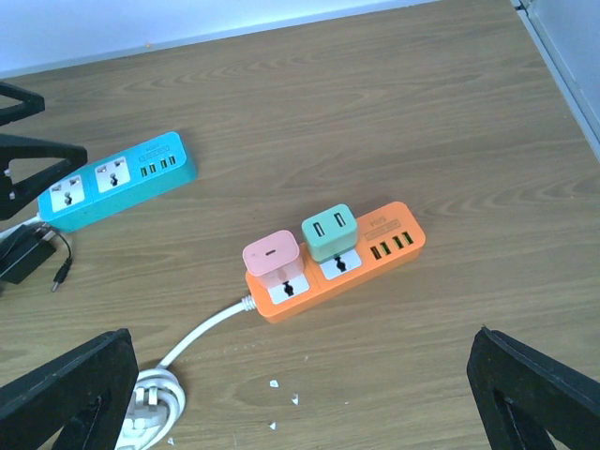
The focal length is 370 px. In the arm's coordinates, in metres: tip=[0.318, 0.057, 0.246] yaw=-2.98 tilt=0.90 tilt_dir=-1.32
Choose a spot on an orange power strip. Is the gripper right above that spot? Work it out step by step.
Orange power strip: at (390, 234)
Going straight down, the gripper lands at: (333, 381)
Error right in the picture ≈ 0.056 m
Error up in the picture ≈ 0.118 m
Picture right, in the arm's axes = (cos(yaw), sin(yaw)) = (cos(-2.98), sin(-2.98)) = (-0.987, -0.161)
Picture up, in the arm's axes = (-sin(yaw), cos(yaw)) = (0.161, -0.987)
Move = error right × picture right + error up × picture up = 0.056 × (-0.987, -0.161) + 0.118 × (0.161, -0.987) = (-0.036, -0.125) m
New position = tip + move = (0.318, 0.057) + (-0.036, -0.125) = (0.282, -0.068) m
Length of the move = √((-0.036)² + (-0.125)²) = 0.130 m
Lined up (within 0.02 m)? 0.130 ≥ 0.02, so no
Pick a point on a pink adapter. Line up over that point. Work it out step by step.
Pink adapter: at (272, 258)
Going straight down, the gripper lands at: (333, 381)
Error right in the picture ≈ -0.041 m
Error up in the picture ≈ 0.087 m
Picture right, in the arm's axes = (cos(yaw), sin(yaw)) = (cos(-2.98), sin(-2.98)) = (-0.987, -0.161)
Picture up, in the arm's axes = (-sin(yaw), cos(yaw)) = (0.161, -0.987)
Move = error right × picture right + error up × picture up = -0.041 × (-0.987, -0.161) + 0.087 × (0.161, -0.987) = (0.054, -0.079) m
New position = tip + move = (0.318, 0.057) + (0.054, -0.079) = (0.372, -0.022) m
Length of the move = √(0.054² + (-0.079)²) = 0.096 m
Lined up to begin with (within 0.02 m)? 0.096 ≥ 0.02, so no
